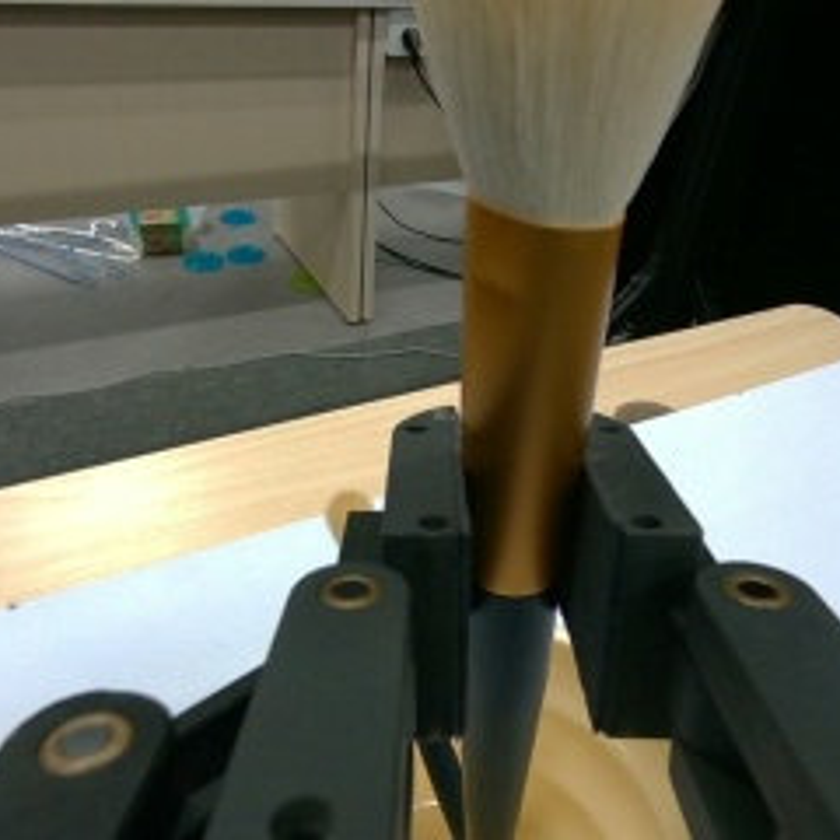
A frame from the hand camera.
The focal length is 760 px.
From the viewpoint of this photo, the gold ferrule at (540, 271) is 7.7 centimeters away.
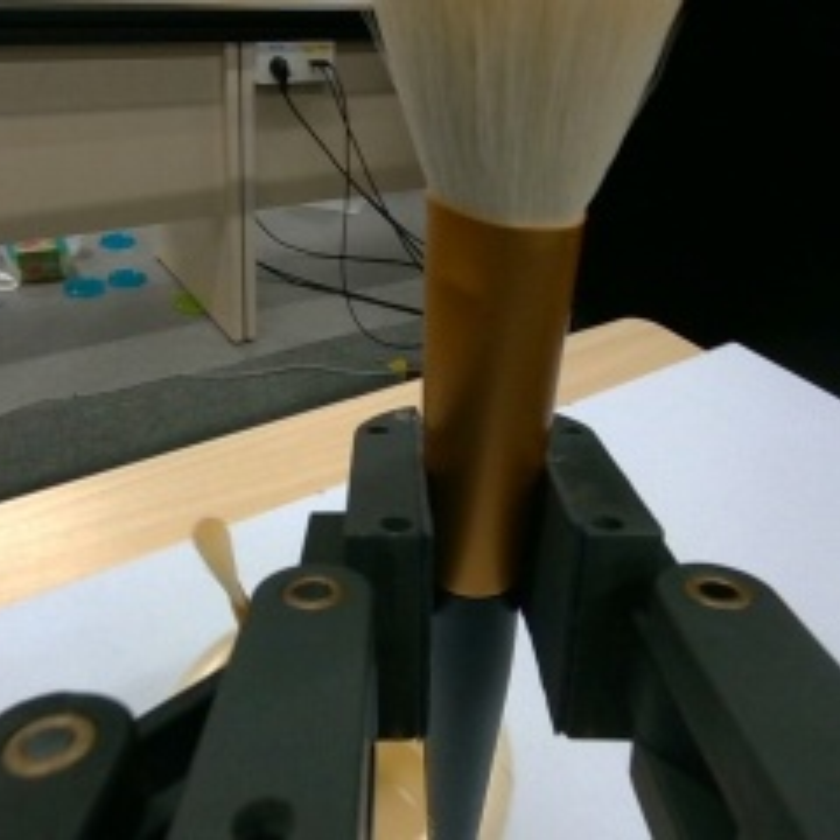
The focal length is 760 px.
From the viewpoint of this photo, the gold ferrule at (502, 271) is 7.7 centimeters away.
